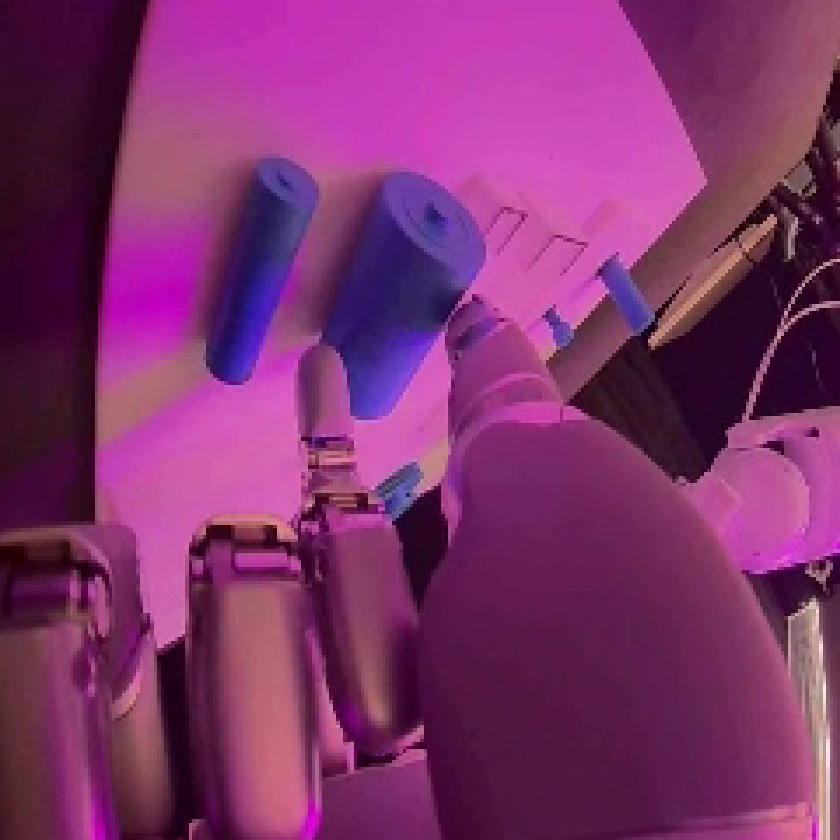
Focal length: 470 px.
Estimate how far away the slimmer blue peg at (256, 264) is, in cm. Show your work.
Real size ≈ 4.8 cm
Edges: (215, 375), (294, 165)
Size in pixels = √((294 − 215)² + (375 − 165)²) = 224 px
Distance from the camera = focal length × real size / size in pixels = 470 × 4.8 / 224 = 10.1 cm
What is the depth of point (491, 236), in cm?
15.2
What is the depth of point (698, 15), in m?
0.135
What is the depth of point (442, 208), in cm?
12.0
